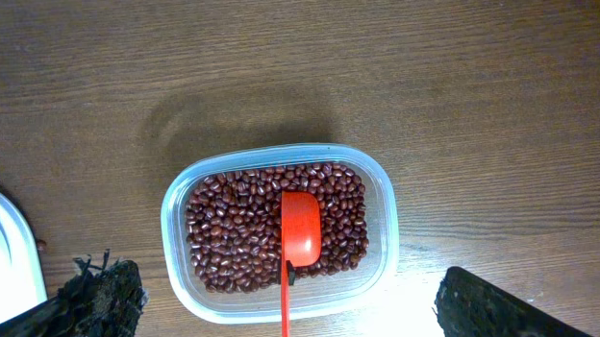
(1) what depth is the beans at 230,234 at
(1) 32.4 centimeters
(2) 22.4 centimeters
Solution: (2) 22.4 centimeters
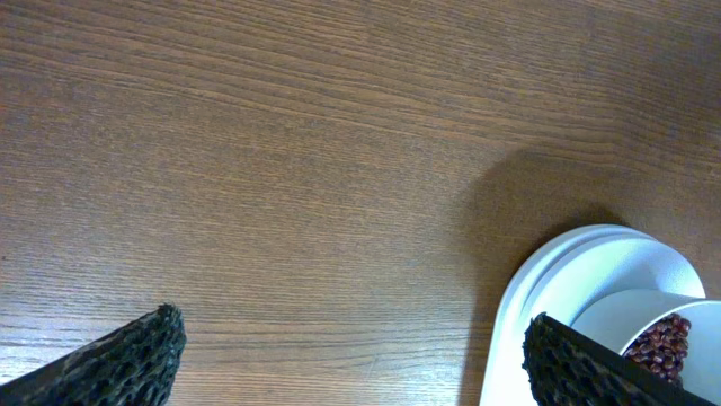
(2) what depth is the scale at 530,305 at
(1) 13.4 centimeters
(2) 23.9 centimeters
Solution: (2) 23.9 centimeters
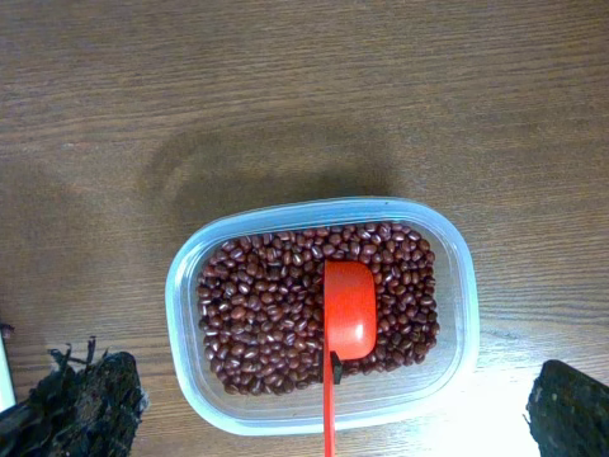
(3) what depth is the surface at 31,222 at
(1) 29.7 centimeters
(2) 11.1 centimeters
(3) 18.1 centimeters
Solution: (1) 29.7 centimeters
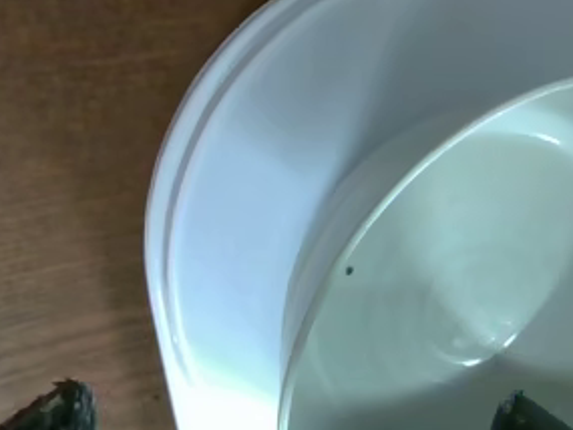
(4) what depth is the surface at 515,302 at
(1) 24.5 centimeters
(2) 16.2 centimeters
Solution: (2) 16.2 centimeters
